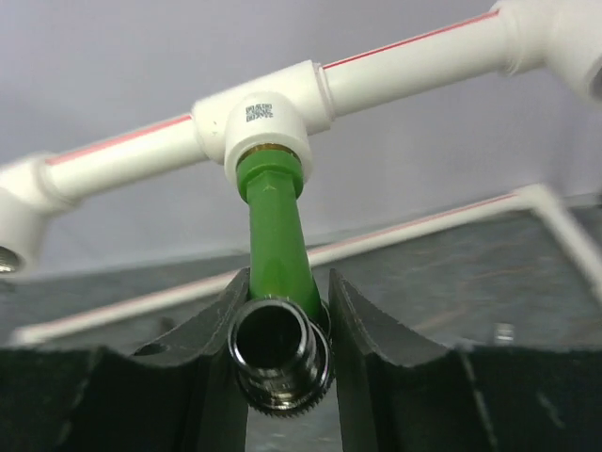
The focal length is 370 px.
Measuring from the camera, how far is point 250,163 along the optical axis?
14.5 cm

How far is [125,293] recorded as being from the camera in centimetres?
68.1

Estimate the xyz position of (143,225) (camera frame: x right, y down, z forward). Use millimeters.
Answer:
(-279, -3, 655)

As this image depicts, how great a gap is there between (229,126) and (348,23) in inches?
11.61

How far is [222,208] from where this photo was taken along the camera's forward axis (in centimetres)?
61.2

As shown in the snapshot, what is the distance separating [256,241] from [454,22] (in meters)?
0.379

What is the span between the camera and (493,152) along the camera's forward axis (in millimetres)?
498

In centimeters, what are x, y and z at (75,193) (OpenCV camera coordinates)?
(-11.7, -1.8, 19.1)

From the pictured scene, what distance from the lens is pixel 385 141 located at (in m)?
0.496

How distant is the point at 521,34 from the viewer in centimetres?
14.6

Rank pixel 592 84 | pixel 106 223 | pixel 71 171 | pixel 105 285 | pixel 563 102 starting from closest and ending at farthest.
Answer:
pixel 592 84, pixel 71 171, pixel 563 102, pixel 106 223, pixel 105 285

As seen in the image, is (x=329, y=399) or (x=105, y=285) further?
(x=105, y=285)

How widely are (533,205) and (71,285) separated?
84.3 centimetres

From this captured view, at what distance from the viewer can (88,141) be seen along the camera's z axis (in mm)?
524

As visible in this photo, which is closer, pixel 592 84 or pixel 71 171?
pixel 592 84

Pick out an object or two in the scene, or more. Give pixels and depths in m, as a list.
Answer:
- green spout [275,235]: 0.121 m

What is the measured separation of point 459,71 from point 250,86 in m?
0.091

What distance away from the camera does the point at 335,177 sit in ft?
1.799
